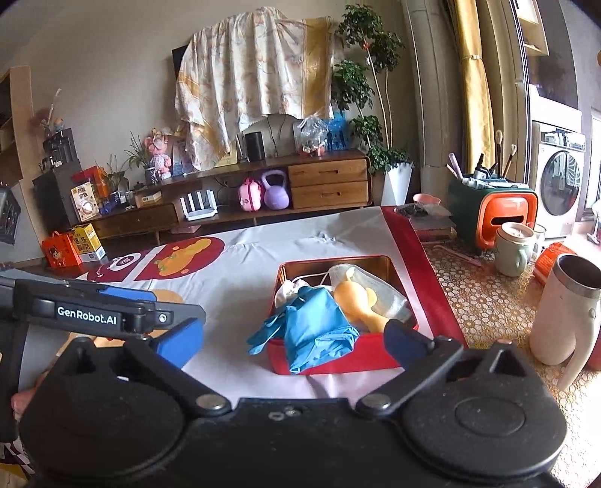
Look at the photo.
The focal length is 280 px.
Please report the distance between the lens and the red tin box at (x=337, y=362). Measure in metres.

0.309 metres

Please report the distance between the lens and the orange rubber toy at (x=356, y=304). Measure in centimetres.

32.2 centimetres

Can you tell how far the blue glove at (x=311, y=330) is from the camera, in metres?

0.292 metres

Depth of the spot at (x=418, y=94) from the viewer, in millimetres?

1451 millimetres

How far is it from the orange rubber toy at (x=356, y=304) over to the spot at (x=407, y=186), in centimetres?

169.2 centimetres

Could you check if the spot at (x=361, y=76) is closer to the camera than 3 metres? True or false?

true

